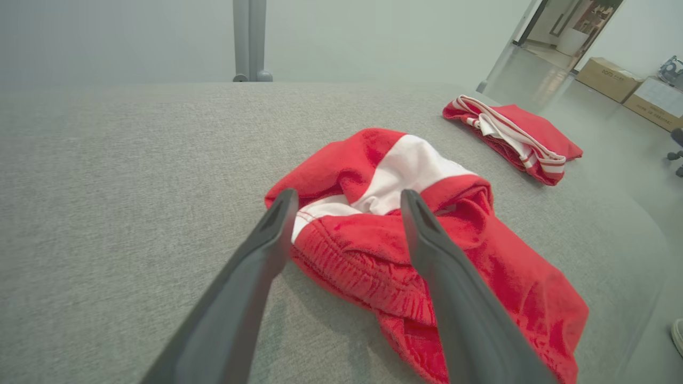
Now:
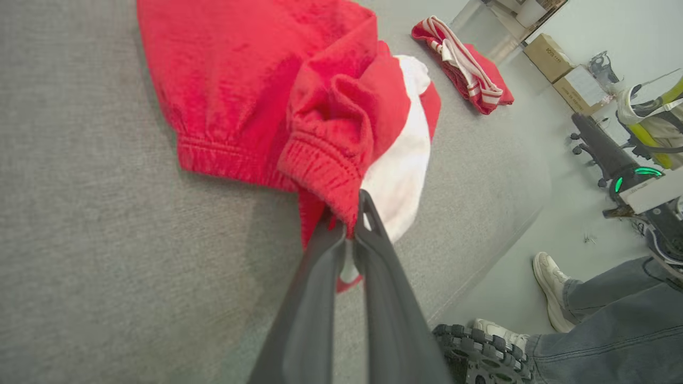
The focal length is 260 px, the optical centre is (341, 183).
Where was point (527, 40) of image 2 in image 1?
[576, 68]
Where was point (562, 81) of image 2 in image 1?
[633, 99]
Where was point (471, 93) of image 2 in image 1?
[527, 164]
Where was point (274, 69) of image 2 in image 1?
hidden
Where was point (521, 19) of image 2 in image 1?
[563, 49]
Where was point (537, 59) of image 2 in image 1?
[594, 83]
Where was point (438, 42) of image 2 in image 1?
[474, 118]
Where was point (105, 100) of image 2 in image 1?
[132, 288]
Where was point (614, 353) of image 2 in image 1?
out of view
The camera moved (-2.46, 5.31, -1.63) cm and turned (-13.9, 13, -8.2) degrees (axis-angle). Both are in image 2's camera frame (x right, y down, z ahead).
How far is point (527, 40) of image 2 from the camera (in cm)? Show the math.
Match in image 1: (576, 68)
Lens distortion: too large to triangulate
Depth by eye ≈ 346.0 cm
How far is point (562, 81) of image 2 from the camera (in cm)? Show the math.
Match in image 1: (633, 99)
Lens distortion: too large to triangulate
Depth by eye ≈ 303.4 cm
